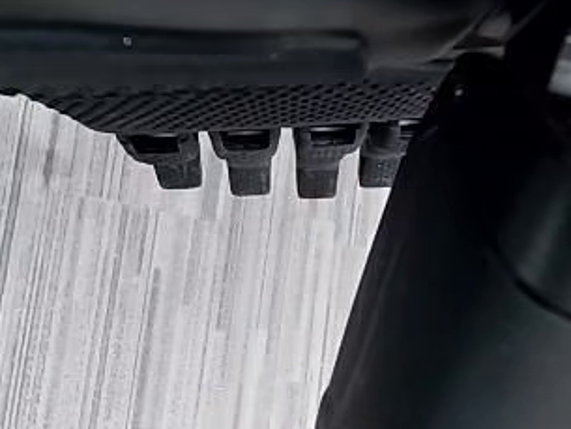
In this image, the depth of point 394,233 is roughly 7.3 cm.
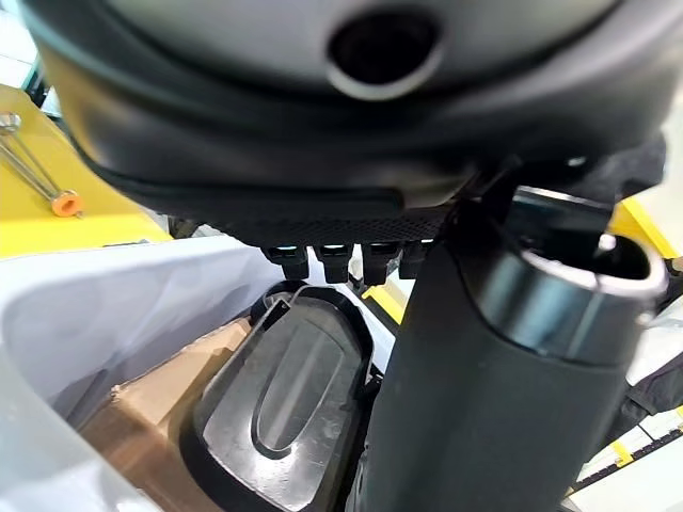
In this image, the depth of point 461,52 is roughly 4.5 cm.
